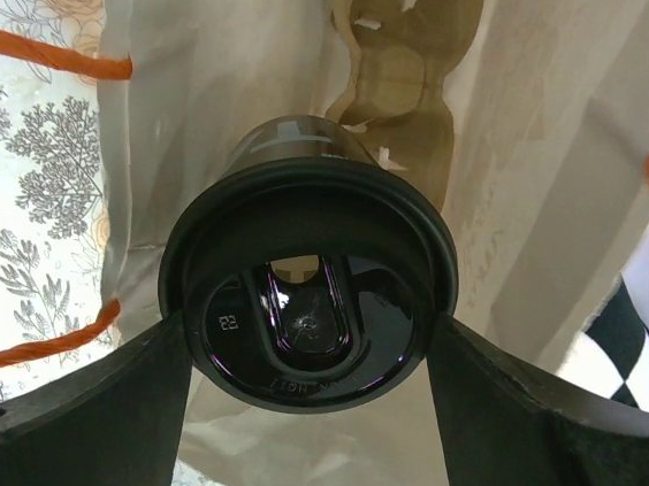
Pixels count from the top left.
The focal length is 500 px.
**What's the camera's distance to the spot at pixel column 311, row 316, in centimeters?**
14.1 cm

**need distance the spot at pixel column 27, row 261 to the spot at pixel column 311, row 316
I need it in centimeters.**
23.8 cm

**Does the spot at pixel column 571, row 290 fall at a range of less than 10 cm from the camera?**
No

